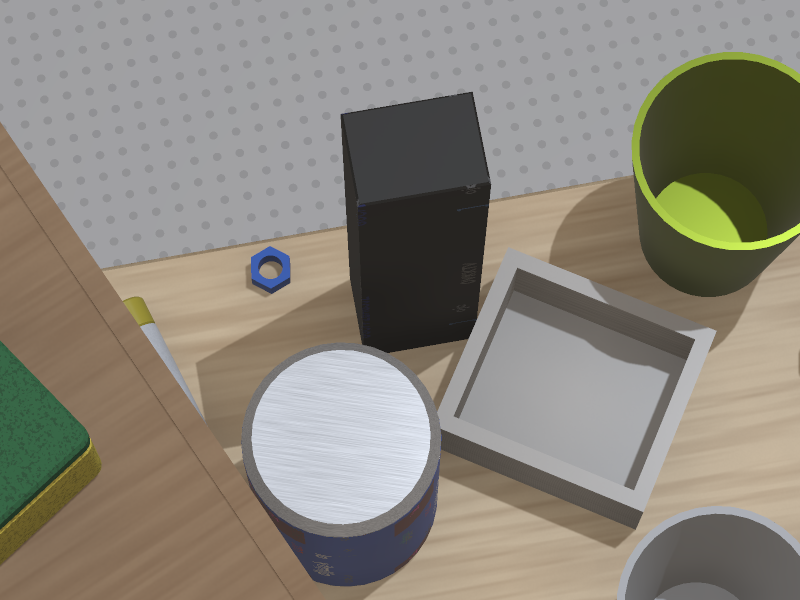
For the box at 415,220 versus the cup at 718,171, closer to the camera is the box.
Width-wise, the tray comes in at 4 inches.
